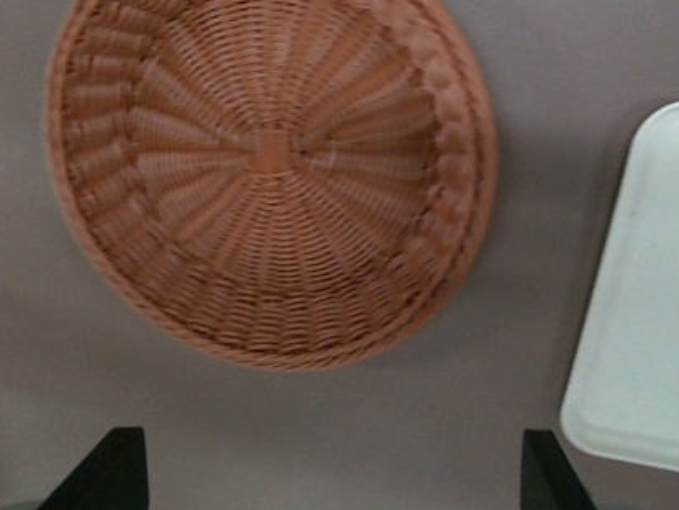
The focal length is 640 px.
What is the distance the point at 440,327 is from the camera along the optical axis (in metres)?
0.469

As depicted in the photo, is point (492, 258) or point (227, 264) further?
point (227, 264)

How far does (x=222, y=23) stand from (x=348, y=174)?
128 mm

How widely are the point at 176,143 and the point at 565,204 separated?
0.891ft

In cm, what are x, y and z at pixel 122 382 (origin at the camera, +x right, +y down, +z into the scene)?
(-18.3, 10.8, 55.8)

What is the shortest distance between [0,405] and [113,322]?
15.7 cm

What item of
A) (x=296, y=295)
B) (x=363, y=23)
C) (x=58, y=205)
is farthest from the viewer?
(x=58, y=205)

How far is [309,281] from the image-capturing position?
1.531 ft

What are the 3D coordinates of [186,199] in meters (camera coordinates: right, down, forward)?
(-0.110, -0.041, 0.467)

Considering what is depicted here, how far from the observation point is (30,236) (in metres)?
0.525

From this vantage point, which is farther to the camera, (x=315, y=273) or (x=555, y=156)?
(x=315, y=273)

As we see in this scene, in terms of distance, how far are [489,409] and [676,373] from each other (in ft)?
0.450

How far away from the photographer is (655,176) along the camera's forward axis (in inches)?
15.53

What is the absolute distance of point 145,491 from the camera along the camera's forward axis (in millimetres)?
156

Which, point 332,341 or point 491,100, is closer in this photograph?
point 491,100

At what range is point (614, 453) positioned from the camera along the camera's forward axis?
465mm

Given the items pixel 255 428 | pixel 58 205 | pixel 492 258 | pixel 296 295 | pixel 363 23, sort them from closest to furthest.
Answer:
1. pixel 363 23
2. pixel 492 258
3. pixel 296 295
4. pixel 58 205
5. pixel 255 428

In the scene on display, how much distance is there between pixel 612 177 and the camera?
1.321 ft

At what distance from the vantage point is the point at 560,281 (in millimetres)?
436

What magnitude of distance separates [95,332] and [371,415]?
0.782 ft

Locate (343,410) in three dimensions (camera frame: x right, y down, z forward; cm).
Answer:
(0.4, 12.5, 51.6)

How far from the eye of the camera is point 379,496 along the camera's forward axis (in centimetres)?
53.8

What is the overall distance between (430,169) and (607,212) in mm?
122
